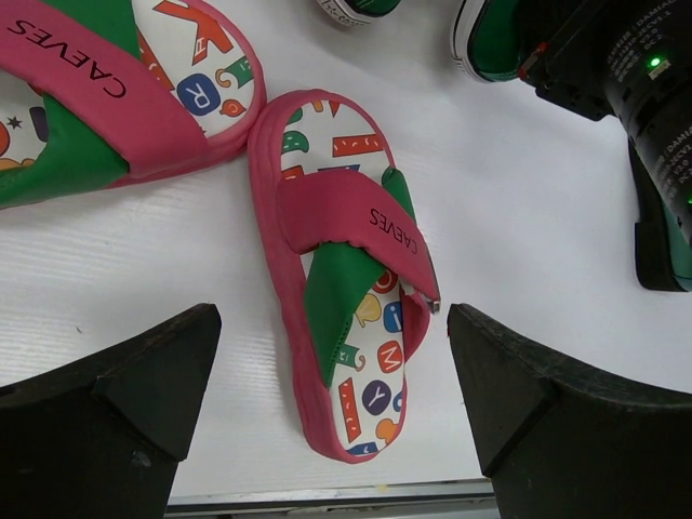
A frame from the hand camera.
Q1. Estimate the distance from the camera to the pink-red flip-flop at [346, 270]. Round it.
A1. 22 cm

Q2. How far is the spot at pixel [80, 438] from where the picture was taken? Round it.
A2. 7 cm

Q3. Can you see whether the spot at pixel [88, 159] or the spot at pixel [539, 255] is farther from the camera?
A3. The spot at pixel [539, 255]

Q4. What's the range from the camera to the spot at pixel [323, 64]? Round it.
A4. 30 cm

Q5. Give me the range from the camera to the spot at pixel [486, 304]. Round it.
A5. 39 cm

